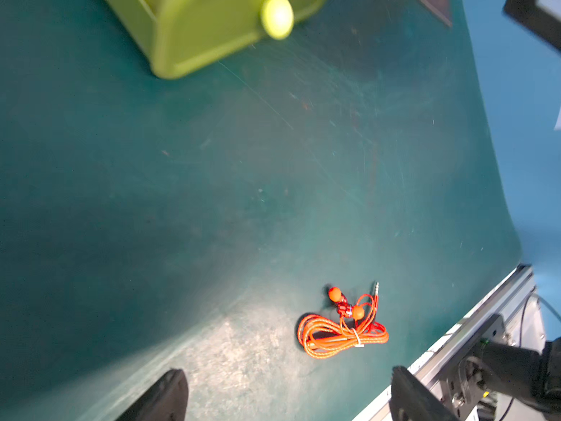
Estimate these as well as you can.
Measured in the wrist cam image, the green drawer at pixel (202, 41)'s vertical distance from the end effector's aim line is 11.7 centimeters up.
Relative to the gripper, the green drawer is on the left.
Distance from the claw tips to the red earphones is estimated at 13.5 centimeters.
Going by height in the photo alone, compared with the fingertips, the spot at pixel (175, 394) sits lower.
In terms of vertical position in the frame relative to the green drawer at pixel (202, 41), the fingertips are further down.
